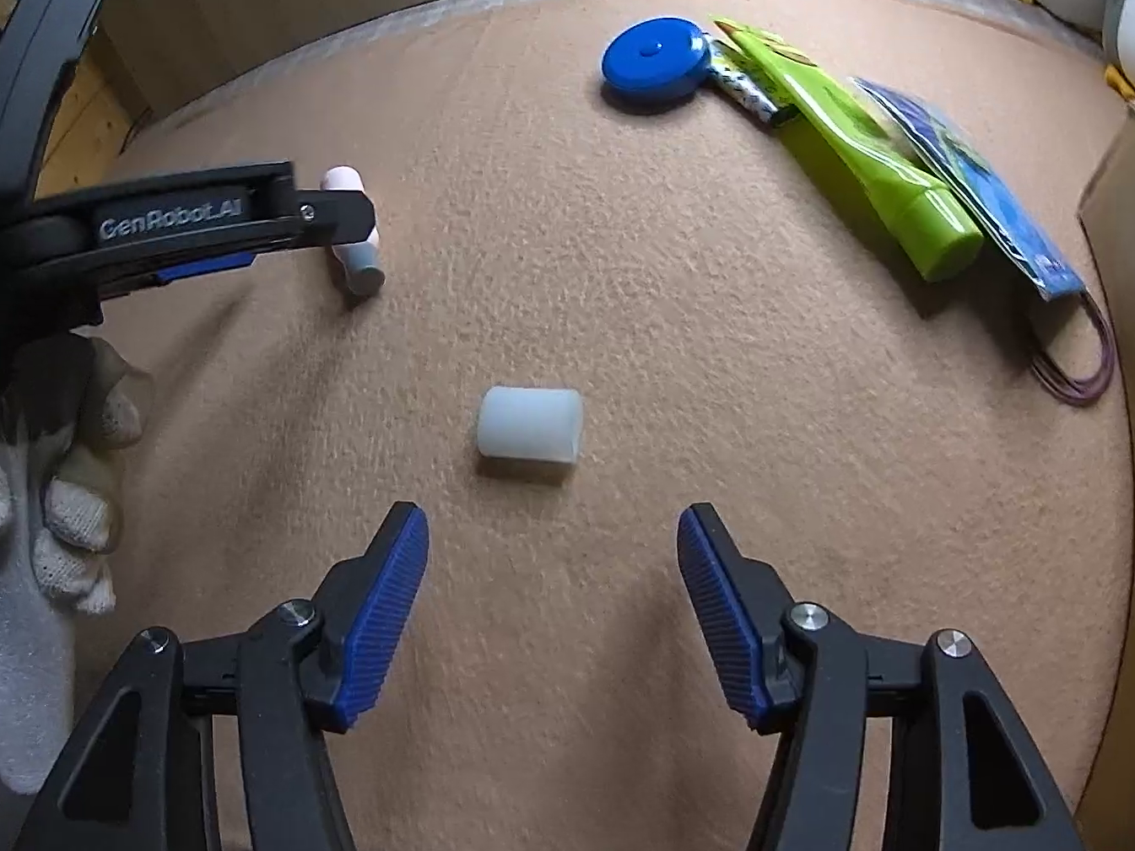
Q: How wide must the gripper open to fit around the white translucent cap located at [529, 433]?
A: 0.021 meters
Q: What depth would a depth sensor at the camera report for the blue round tape measure located at [655, 59]?
A: 0.188 meters
Q: How long would the white translucent cap located at [529, 433] be if I held it up to a ruler?
A: 0.031 meters
Q: Not the pixel distance, the real one: how far is the bottle located at [358, 262] from the green tube located at [869, 164]?
A: 0.187 meters
